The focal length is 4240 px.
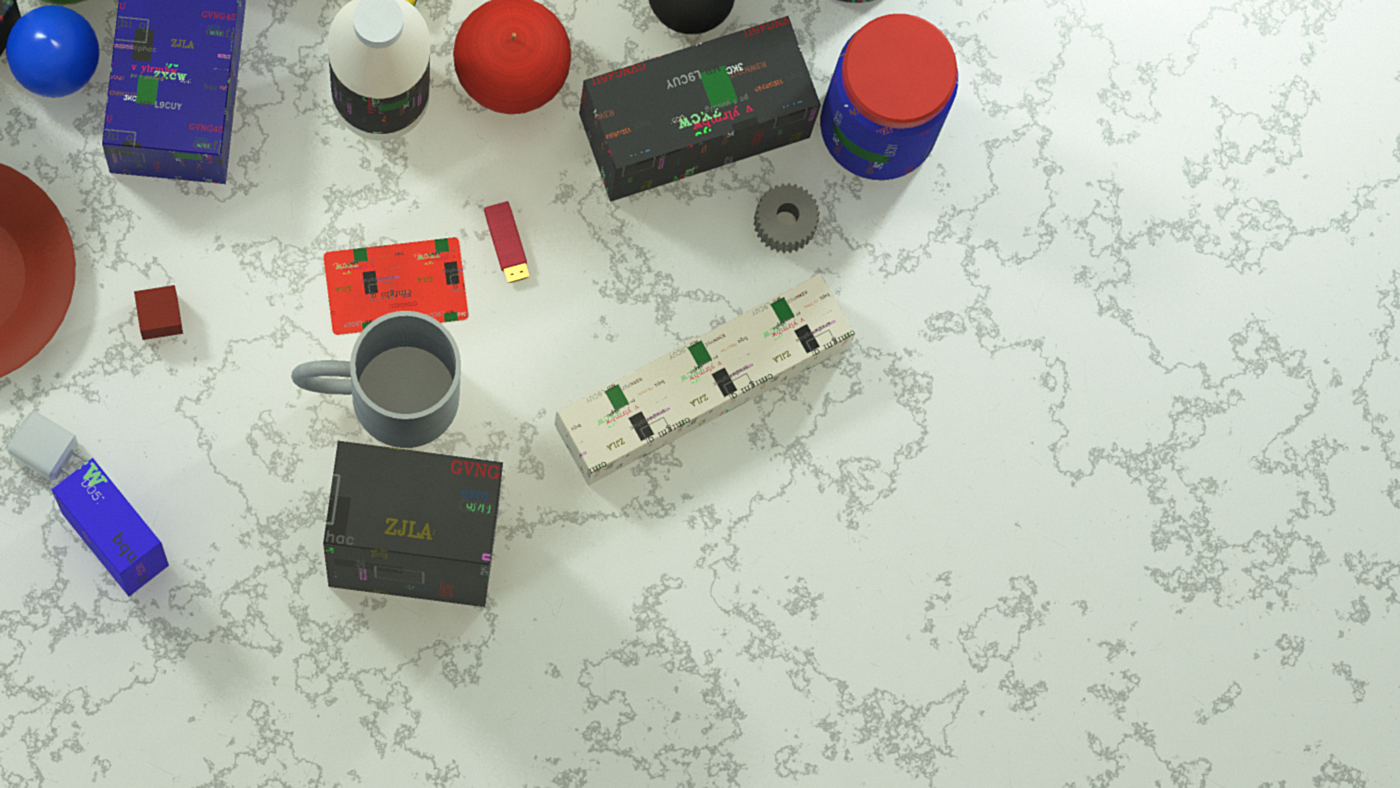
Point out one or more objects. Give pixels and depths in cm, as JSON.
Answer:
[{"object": "card", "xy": [395, 283], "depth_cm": 266.4}, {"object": "plug", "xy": [506, 241], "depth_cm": 266.5}]

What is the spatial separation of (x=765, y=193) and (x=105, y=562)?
1.551 ft

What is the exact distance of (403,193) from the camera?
2678mm

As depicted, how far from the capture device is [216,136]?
260.6 centimetres

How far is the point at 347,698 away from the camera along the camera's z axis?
260.8 centimetres

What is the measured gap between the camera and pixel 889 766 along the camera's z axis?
2.62 m

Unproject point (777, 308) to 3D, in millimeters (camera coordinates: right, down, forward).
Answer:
(48, -53, 2637)

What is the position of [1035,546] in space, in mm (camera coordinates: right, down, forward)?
(210, 96, 2656)

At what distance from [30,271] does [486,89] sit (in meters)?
0.31

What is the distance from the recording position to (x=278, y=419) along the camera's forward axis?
2642 mm

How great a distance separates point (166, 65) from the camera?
102.89 inches

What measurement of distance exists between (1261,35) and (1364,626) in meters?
0.39

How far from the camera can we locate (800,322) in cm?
263.6

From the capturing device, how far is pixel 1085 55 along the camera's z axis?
2.73m

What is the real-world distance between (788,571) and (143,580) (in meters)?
0.40
